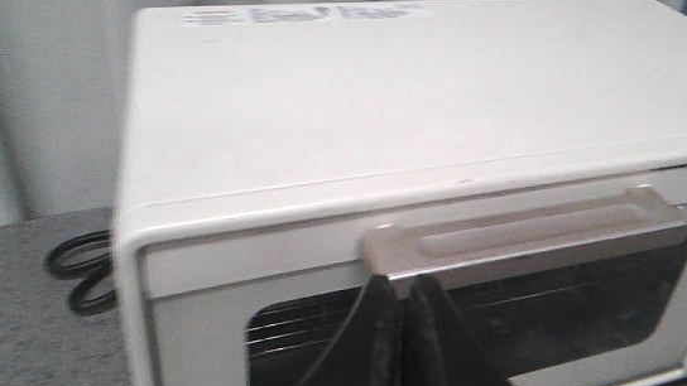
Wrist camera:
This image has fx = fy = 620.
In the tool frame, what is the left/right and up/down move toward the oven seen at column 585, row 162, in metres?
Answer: 0.077m to the right, 0.026m down
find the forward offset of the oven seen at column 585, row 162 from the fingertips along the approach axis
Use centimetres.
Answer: ~14.0cm
